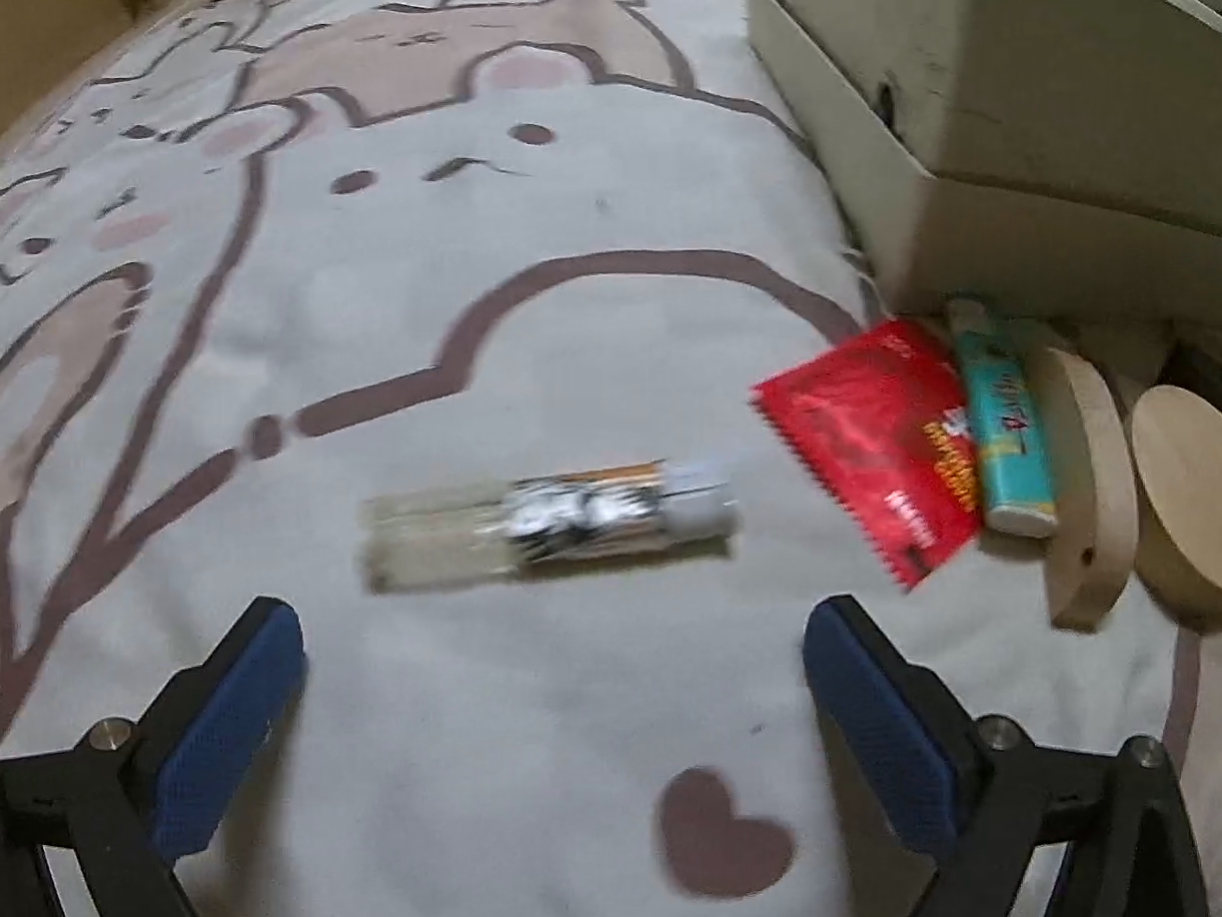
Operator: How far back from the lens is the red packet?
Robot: 13.1 cm.
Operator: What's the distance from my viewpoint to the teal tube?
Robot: 11.8 cm.
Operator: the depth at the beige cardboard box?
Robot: 9.7 cm.
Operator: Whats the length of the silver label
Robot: 3.2 cm.
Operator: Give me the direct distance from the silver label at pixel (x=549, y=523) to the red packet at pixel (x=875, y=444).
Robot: 7.9 cm.
